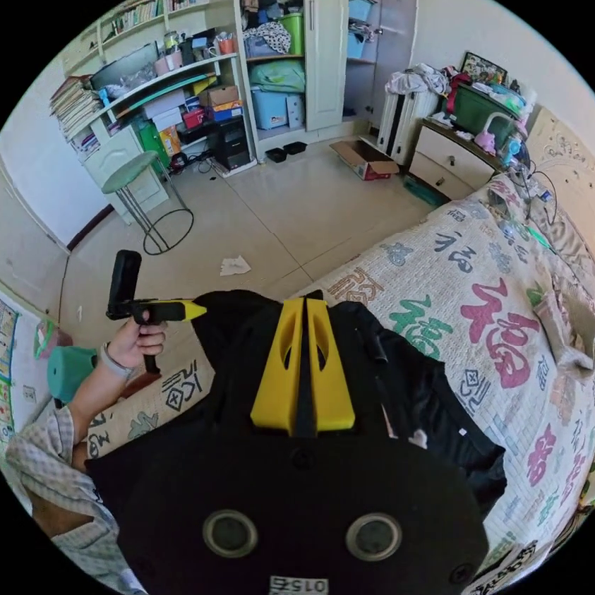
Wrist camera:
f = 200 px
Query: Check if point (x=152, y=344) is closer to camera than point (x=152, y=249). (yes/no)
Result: Yes
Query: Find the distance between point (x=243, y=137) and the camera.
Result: Approximately 114 cm
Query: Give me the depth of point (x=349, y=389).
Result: Approximately 7 cm
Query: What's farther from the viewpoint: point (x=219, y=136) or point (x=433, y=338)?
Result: Point (x=219, y=136)
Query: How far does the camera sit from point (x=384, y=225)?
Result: Approximately 100 cm
